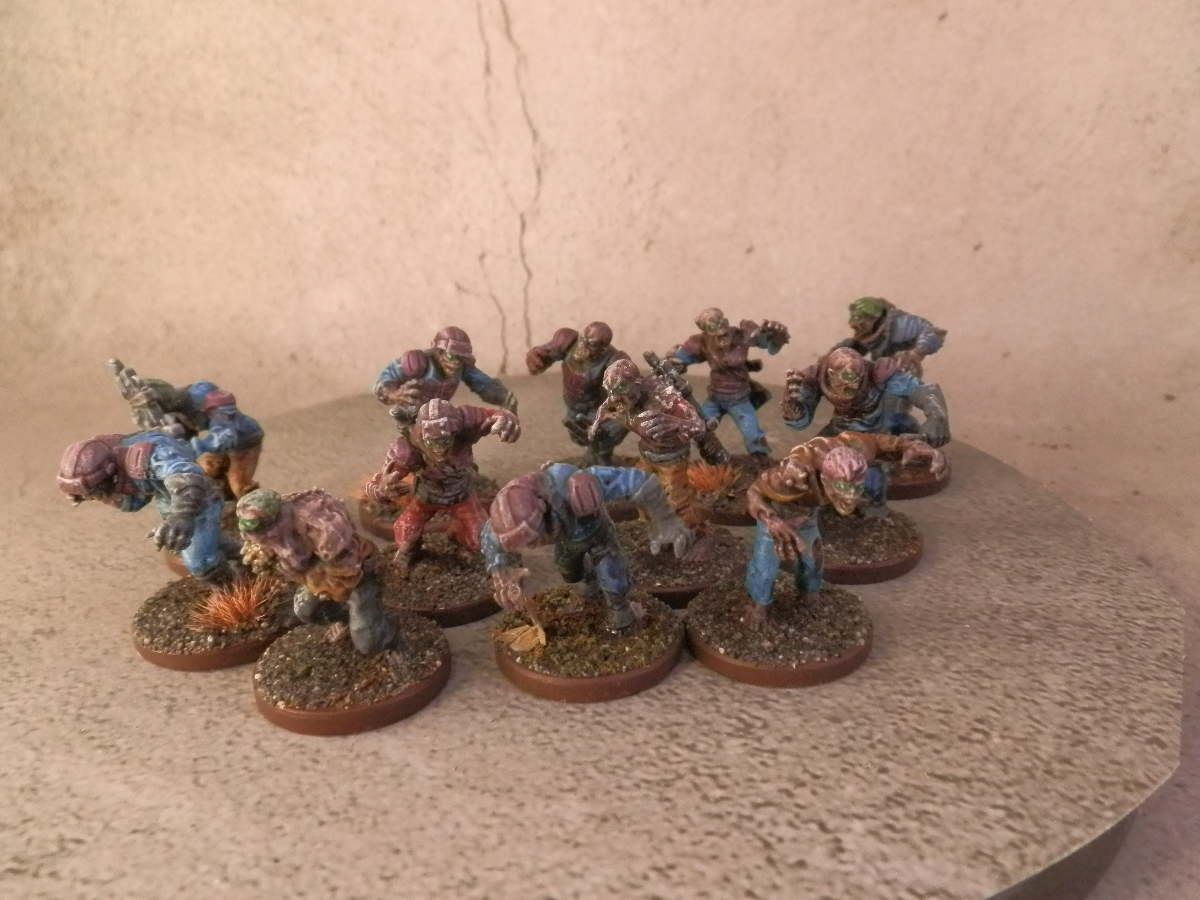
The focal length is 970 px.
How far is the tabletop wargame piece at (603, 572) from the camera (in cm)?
12.6
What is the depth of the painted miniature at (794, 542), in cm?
12.6
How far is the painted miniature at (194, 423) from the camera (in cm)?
16.9
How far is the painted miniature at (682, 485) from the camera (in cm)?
14.4
